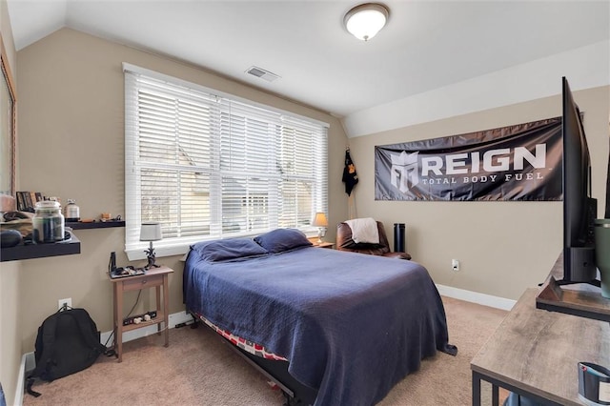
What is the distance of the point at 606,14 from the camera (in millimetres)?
2188

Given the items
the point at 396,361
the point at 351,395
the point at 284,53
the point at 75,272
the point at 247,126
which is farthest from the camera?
the point at 247,126

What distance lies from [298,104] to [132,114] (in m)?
2.25

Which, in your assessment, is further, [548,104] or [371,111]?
[371,111]

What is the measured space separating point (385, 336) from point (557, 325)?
0.88 m

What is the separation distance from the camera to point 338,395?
1459 millimetres

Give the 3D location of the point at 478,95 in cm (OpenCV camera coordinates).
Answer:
(209, -129, 336)

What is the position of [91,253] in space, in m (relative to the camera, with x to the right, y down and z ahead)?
(-1.85, 0.44, 2.43)

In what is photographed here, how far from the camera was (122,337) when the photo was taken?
7.99ft

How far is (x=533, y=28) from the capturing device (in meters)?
2.36

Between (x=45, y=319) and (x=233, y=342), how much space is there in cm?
149

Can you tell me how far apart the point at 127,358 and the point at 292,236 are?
1.94 metres

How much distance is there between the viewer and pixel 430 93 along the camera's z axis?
12.0 feet

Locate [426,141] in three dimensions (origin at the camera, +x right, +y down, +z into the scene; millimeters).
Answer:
(1705, -863, 3924)

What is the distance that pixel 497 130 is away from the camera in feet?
11.0

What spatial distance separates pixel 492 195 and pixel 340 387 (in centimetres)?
303

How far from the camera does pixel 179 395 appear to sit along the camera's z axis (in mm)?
1876

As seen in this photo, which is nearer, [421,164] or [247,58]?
[247,58]

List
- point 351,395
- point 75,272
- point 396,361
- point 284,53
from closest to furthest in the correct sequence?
point 351,395 → point 396,361 → point 75,272 → point 284,53

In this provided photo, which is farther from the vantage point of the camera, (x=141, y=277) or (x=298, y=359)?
(x=141, y=277)

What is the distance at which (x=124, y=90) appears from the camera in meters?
2.63

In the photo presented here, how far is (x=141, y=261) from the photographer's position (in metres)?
2.71

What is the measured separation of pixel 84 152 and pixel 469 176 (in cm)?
416
